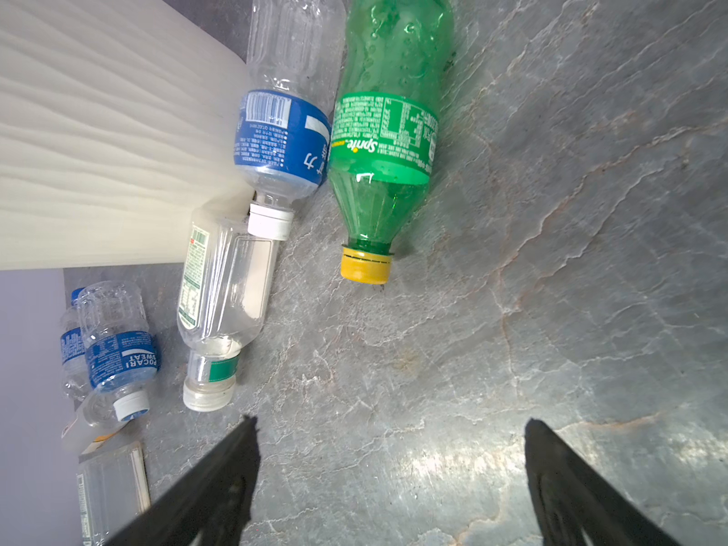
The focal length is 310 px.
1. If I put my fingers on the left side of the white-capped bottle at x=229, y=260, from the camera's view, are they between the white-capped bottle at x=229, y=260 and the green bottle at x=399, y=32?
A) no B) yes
A
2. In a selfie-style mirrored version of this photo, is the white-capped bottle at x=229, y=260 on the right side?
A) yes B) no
A
